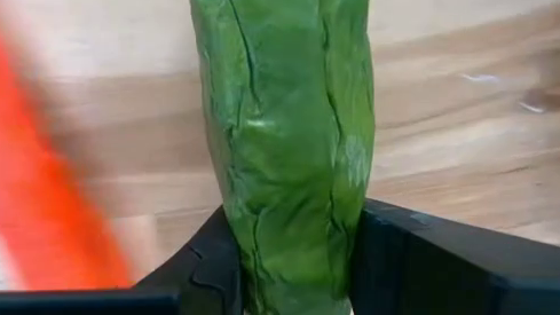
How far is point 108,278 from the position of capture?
142 mm

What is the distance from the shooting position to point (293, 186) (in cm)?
7.2

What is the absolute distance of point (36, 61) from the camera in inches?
4.68

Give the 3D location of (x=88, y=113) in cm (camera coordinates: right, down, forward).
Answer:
(-6.8, -1.6, 12.7)

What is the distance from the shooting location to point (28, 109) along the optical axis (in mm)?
120

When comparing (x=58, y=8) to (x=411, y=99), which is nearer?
(x=58, y=8)

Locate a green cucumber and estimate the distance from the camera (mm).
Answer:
(292, 113), 68 mm

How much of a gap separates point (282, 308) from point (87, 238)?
0.09 m

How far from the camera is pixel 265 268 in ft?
0.25

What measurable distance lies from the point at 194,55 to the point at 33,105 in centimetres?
5.9

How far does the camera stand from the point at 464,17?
13.8 cm

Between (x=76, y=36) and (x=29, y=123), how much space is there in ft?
0.11

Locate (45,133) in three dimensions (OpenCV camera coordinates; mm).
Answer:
(-84, -9, 126)

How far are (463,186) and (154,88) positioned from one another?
13.1 cm

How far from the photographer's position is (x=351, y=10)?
68 mm

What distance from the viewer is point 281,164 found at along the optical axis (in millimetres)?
70

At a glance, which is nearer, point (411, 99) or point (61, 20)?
point (61, 20)

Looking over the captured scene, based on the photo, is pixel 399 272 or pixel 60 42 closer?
pixel 399 272
